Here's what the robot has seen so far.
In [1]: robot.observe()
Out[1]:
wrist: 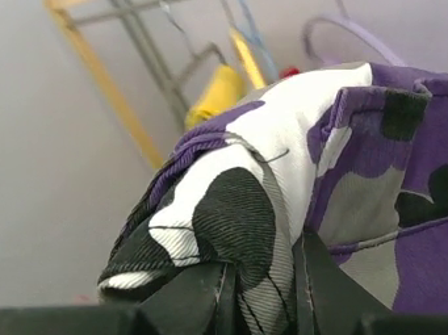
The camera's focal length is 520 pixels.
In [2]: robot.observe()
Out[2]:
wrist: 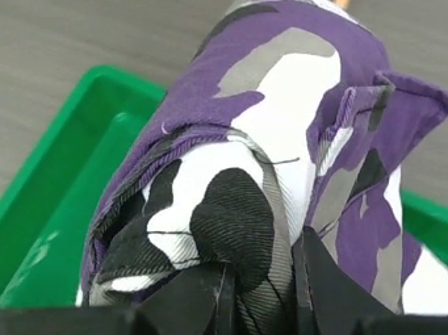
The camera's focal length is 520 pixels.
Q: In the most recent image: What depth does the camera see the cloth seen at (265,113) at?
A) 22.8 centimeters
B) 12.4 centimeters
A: B
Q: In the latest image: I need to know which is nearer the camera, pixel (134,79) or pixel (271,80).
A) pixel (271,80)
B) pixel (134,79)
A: A
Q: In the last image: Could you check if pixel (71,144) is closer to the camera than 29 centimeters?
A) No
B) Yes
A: A
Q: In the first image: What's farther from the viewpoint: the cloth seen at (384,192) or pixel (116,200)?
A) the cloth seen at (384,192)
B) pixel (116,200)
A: B
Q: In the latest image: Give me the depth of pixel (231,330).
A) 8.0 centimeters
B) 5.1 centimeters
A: A
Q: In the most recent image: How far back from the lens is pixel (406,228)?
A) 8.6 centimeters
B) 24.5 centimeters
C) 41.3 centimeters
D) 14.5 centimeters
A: C
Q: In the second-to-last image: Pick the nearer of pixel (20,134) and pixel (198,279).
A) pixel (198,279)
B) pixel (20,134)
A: A
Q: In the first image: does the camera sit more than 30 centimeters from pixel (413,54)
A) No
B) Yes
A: B
